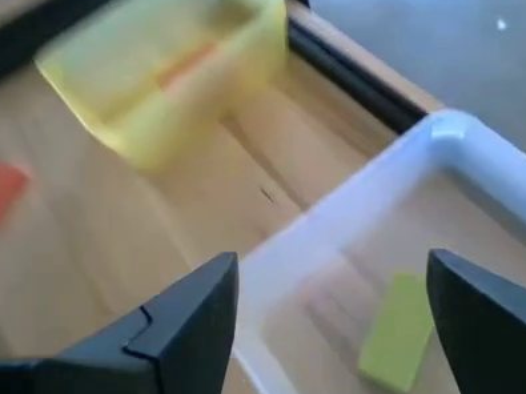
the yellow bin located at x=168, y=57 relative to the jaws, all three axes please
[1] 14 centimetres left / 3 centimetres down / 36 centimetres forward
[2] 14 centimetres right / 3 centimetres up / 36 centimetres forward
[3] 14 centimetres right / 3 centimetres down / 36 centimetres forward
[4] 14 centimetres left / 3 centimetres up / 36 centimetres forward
4

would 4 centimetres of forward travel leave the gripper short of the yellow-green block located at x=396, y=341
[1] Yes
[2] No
1

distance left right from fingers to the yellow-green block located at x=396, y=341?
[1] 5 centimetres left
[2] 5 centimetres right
2

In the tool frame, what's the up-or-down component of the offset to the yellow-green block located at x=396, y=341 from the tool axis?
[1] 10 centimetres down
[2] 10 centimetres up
1

